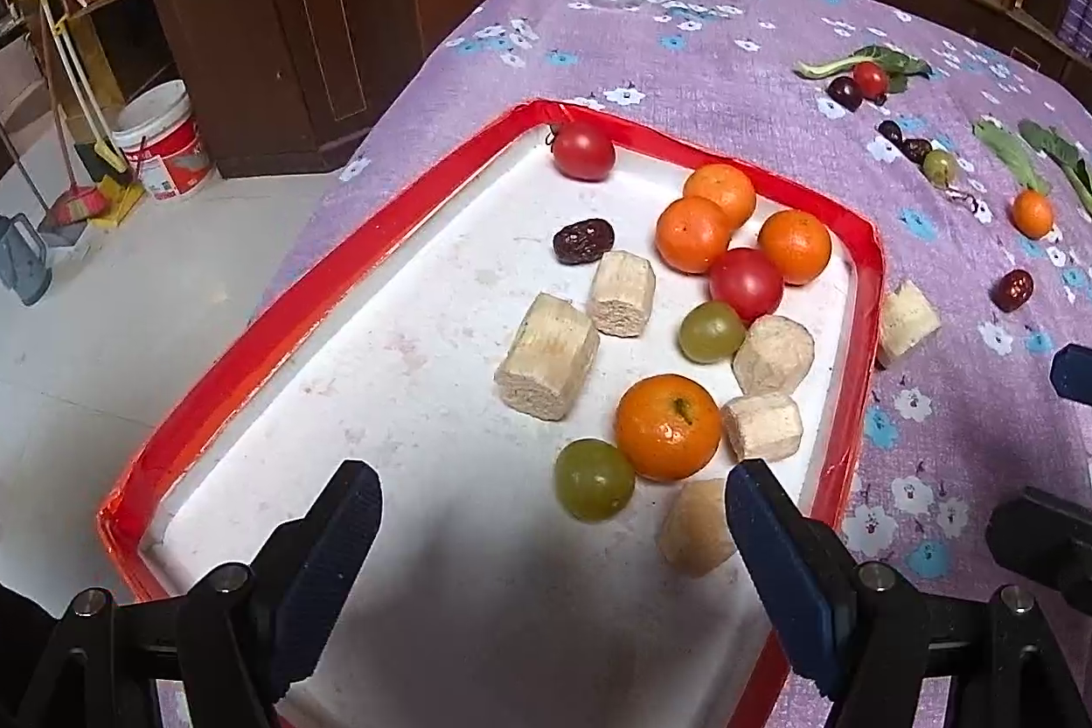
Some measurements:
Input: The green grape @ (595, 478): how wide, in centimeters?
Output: 2.6 cm
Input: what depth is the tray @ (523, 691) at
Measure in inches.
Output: 5.2 in
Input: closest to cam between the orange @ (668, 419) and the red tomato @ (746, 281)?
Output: the orange
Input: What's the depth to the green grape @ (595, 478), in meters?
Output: 0.157 m
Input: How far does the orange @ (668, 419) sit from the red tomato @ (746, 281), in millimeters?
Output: 76 mm
